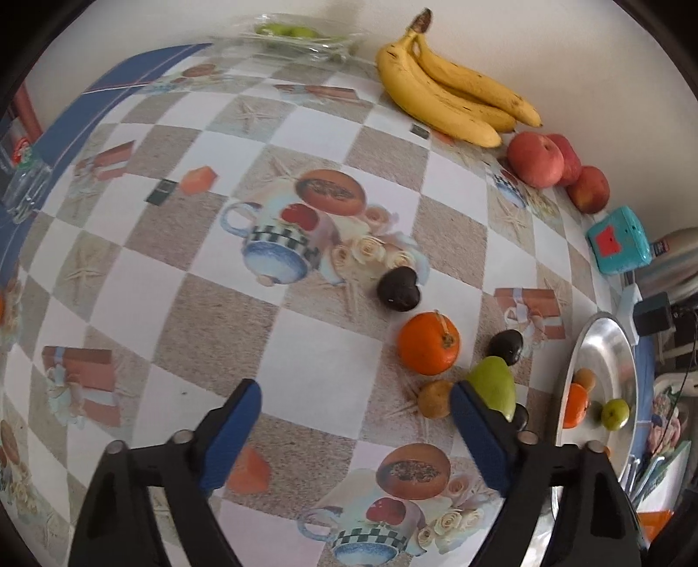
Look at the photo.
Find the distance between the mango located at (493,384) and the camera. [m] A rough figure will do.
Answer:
0.14
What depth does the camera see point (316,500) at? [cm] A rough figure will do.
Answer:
13
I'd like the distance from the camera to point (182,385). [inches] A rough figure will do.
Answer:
5
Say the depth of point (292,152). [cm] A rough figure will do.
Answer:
18
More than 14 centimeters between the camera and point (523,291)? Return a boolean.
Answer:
true
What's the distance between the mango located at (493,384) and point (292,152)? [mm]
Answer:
218
